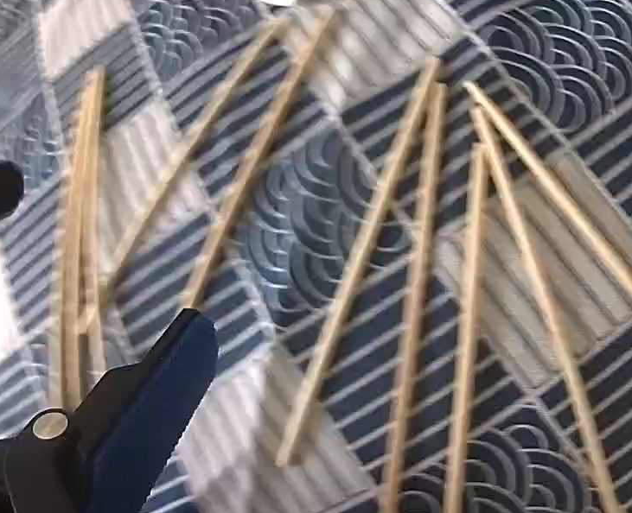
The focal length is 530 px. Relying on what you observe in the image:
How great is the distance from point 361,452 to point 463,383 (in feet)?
0.17

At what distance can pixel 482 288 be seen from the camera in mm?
203

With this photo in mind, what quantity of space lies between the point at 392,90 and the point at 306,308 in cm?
10.5

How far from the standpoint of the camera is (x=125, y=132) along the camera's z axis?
0.28m

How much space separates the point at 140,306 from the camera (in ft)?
0.83

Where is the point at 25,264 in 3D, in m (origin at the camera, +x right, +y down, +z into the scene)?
(-0.174, 0.012, 0.284)

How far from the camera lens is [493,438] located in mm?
191

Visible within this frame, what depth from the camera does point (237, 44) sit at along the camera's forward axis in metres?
0.27

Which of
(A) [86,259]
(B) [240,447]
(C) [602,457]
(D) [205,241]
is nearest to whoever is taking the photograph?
(C) [602,457]

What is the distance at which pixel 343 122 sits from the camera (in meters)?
0.23

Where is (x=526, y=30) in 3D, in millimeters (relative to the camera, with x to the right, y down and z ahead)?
(95, -103, 215)

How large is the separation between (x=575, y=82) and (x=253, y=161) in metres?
0.15

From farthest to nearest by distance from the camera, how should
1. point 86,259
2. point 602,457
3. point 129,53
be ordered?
point 129,53 → point 86,259 → point 602,457

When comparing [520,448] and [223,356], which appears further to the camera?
[223,356]

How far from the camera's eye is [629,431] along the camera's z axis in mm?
173

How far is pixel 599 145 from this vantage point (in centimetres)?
19.6

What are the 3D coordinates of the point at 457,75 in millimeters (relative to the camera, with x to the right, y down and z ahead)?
(62, -81, 222)

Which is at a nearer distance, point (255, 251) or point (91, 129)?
point (255, 251)

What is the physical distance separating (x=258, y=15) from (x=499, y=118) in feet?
0.47

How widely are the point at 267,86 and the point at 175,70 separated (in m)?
0.06

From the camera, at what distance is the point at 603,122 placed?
19.7 centimetres

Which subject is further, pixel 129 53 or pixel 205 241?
pixel 129 53

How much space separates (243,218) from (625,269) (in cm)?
16.5
